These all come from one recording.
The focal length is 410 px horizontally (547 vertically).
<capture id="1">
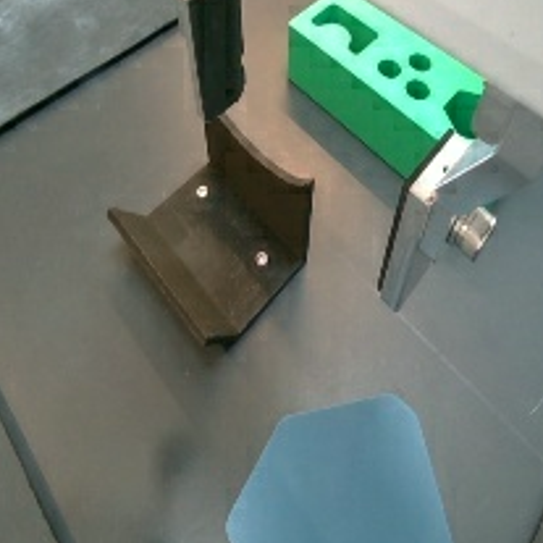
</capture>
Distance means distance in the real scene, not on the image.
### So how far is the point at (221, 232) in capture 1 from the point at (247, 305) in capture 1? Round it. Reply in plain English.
6 centimetres or so.

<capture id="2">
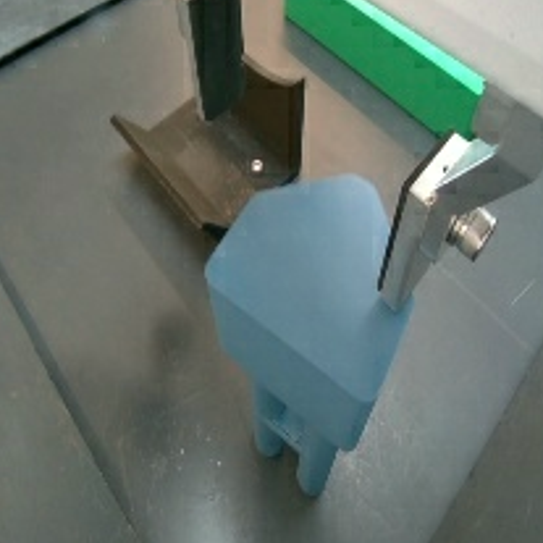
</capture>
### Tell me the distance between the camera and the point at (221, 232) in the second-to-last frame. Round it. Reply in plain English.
It's about 35 centimetres away.

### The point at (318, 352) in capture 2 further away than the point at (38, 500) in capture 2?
no

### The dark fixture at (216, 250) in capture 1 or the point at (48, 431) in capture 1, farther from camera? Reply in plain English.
The dark fixture at (216, 250) in capture 1, by depth.

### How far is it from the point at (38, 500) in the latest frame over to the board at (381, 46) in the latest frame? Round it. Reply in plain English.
Somewhere around 37 centimetres.

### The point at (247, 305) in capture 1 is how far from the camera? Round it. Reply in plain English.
I'd say 32 centimetres.

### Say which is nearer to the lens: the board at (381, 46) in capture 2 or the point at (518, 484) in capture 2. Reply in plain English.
It's the point at (518, 484) in capture 2.

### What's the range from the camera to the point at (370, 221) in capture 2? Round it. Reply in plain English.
14 centimetres.

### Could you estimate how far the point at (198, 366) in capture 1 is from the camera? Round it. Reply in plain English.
Close to 30 centimetres.

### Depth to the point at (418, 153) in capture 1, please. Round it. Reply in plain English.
Looks like 35 centimetres.

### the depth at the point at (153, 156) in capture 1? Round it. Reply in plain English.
Estimated at 39 centimetres.

